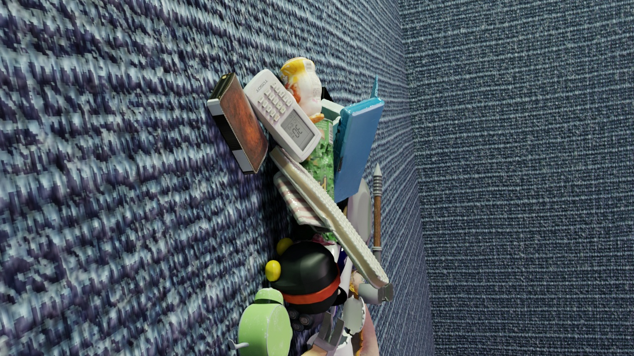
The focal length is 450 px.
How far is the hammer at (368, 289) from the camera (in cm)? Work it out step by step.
Edges: (376, 164), (390, 301)
True size across the line of sight ≈ 31.6 cm
Apparent size = √((390 − 376)² + (301 − 164)²) = 138 px
Distance = focal length × true size / apparent size = 450 × 31.6 / 138 = 103.0 cm
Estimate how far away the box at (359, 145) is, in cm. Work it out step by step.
Edges: (375, 77), (337, 202)
True size across the line of sight ≈ 25.7 cm
Apparent size = √((375 − 337)² + (202 − 77)²) = 131 px
Distance = focal length × true size / apparent size = 450 × 25.7 / 131 = 88.3 cm
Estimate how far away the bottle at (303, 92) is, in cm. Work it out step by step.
Edges: (291, 58), (320, 120)
True size across the line of sight ≈ 11.5 cm
Apparent size = √((320 − 291)² + (120 − 58)²) = 68 px
Distance = focal length × true size / apparent size = 450 × 11.5 / 68 = 76.1 cm
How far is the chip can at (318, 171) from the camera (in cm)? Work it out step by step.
Edges: (323, 119), (326, 241)
True size across the line of sight ≈ 21.3 cm
Apparent size = √((326 − 323)² + (241 − 119)²) = 122 px
Distance = focal length × true size / apparent size = 450 × 21.3 / 122 = 78.6 cm
